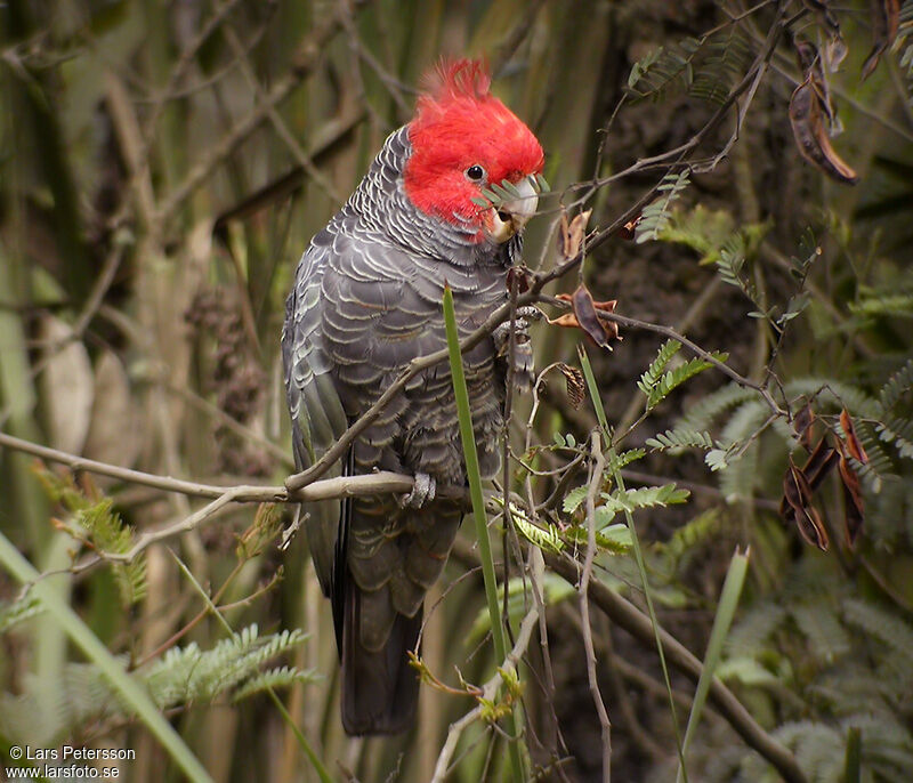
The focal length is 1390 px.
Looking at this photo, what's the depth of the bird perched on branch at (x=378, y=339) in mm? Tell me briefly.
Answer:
Somewhere near 663 mm.
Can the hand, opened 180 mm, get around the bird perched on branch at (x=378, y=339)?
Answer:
yes
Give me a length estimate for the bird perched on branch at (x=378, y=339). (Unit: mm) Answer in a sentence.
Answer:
It's about 330 mm long.
